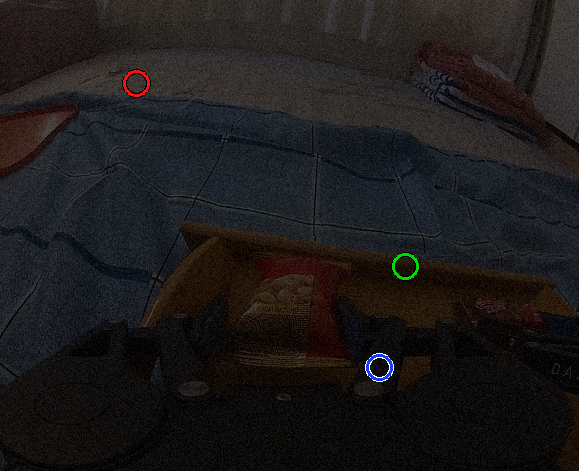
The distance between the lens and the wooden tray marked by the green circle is 0.211 metres.
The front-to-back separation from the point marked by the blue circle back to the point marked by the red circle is 0.504 metres.
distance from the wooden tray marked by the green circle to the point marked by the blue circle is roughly 0.155 metres
